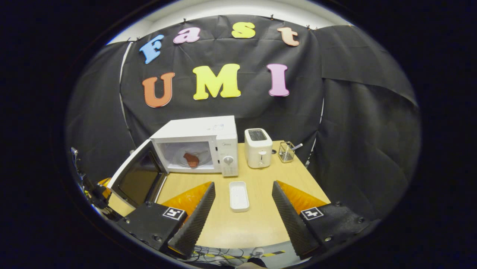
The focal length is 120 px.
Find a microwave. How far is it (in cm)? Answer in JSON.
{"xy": [201, 137], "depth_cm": 47.8}
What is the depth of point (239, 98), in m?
0.880
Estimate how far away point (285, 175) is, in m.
0.578
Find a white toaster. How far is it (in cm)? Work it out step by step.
Location: (257, 138)
Edges: (245, 148), (271, 148)
Size in pixels = 271 - 245 = 26 px
True size ≈ 13.7 cm
Depth = focal length × true size / size in pixels = 120 × 13.7 / 26 = 63.2 cm
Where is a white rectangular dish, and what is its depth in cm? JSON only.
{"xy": [237, 187], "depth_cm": 49.5}
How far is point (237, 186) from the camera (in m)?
0.497
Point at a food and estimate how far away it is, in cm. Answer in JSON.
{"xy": [192, 160], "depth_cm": 60.6}
